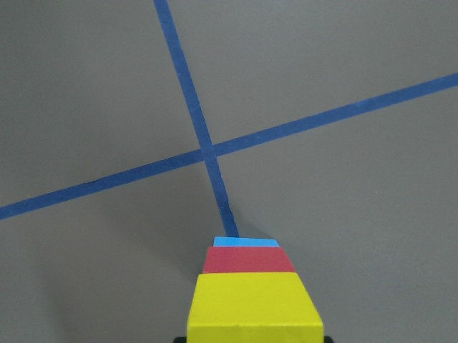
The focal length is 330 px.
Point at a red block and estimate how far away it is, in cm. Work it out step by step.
Pixel: (247, 258)
Endpoints: (205, 260), (290, 260)
Apparent size = 290 - 205 = 85 px
Physical size ~ 5.1 cm
Depth = focal length * physical size / apparent size = 330 * 5.1 / 85 = 19.8 cm
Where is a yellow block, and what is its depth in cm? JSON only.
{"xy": [254, 303], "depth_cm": 14.6}
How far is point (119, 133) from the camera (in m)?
0.27
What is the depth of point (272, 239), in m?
0.27
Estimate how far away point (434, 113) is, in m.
0.27
